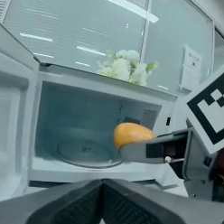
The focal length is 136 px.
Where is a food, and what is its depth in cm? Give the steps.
Pixel: (133, 134)
Edge pixels: (114, 136), (146, 128)
Size in pixels = √((146 − 114)² + (136 − 128)²) = 33 px
Physical size ≈ 5.8 cm
Distance from the camera = focal length × physical size / size in pixels = 136 × 5.8 / 33 = 23.9 cm
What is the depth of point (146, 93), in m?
0.301
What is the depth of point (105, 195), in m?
0.097
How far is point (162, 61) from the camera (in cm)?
112.3
